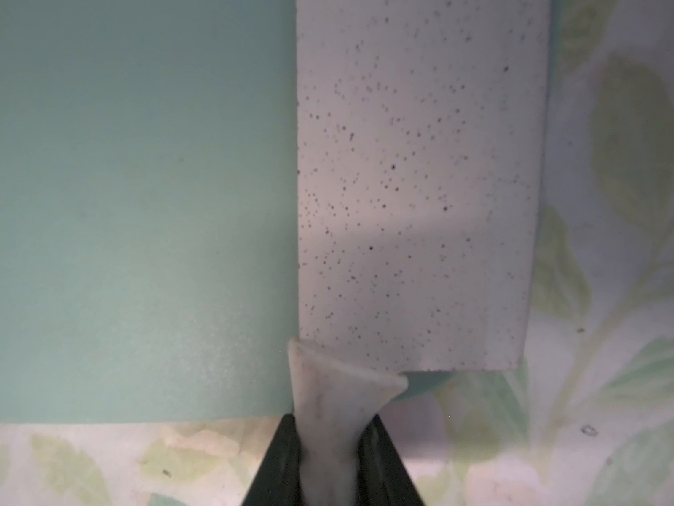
The z-distance from the camera to the spot at pixel (24,346) is 9 cm.
The spot at pixel (39,488) is at a depth of 10 cm.
The spot at pixel (43,49) sits 8 cm from the camera.
The camera's distance to the spot at pixel (152,385) is greater than its distance to the spot at pixel (274,483) by 3 cm.
The spot at pixel (142,473) lies at roughly 10 cm from the camera.
The depth at the spot at pixel (645,127) is 9 cm.
